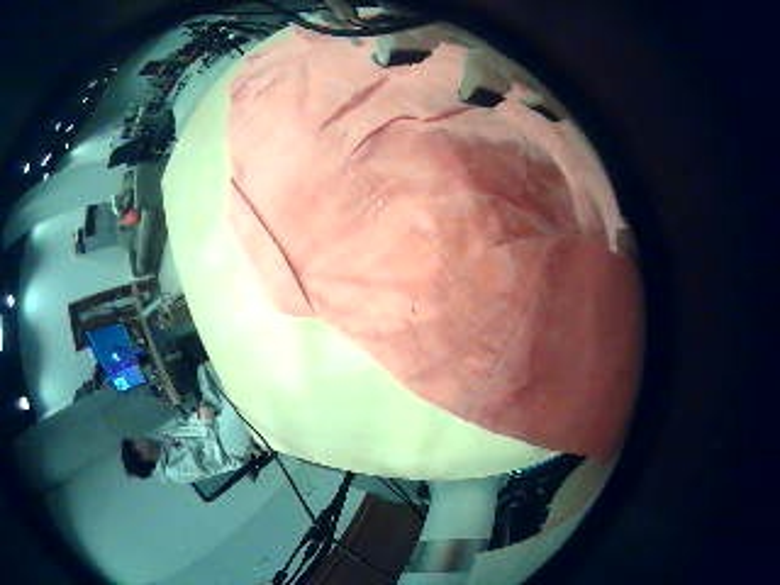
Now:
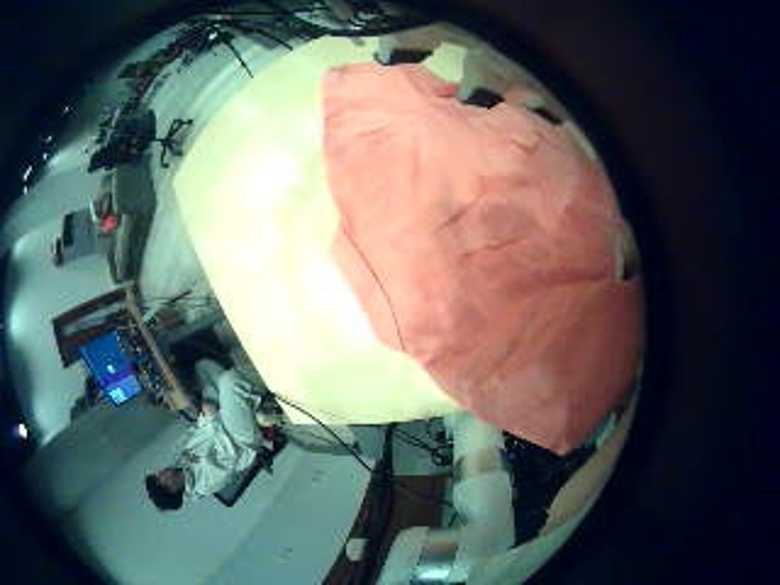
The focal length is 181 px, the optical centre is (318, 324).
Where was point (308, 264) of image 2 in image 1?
[244, 262]
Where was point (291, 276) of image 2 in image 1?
[231, 277]
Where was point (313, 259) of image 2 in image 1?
[248, 256]
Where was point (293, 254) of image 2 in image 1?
[232, 251]
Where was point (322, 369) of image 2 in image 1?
[270, 393]
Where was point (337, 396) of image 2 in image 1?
[288, 427]
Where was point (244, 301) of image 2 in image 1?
[202, 303]
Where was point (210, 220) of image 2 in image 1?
[179, 217]
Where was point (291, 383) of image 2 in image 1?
[246, 401]
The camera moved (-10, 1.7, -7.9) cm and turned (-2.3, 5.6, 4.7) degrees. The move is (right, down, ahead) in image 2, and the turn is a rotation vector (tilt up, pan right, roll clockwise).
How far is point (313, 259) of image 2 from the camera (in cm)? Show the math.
Same point in image 1: (248, 256)
Lens distortion: small
With the camera's turn undone = (248, 256) rotated by (2.3, -5.6, -4.7) degrees = (219, 251)
Disparity in x = 219 − 313 = -94 px
Pixels from centre = 219 − 318 = -99 px
Depth = (focal length × move right − pixels from centre × move ahead) / disparity = (181 × (-10) − (-99) × (-7.9)) / (-94) = (-1810 − 782.1) / (-94) = -2592.1 / (-94) = 27.6 cm
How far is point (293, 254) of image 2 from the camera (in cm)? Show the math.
Same point in image 1: (232, 251)
Lens distortion: too large to triangulate
Estimated depth ≈ 27.6 cm
